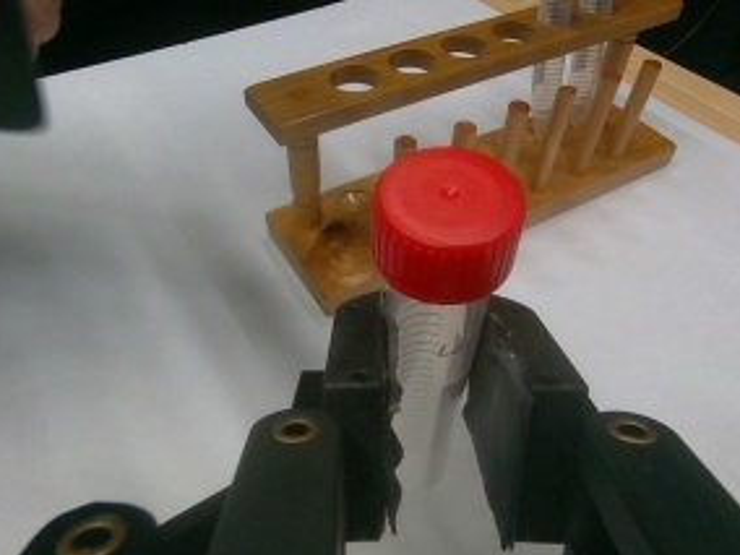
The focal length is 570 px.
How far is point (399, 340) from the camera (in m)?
0.085
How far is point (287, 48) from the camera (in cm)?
43.8
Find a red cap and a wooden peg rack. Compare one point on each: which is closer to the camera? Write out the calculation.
Red cap: at (449, 196), depth: about 6.2 cm
Wooden peg rack: at (587, 157), depth: about 30.7 cm
Comparison: 6.2 < 30.7
Closer: red cap
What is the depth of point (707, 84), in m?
0.455
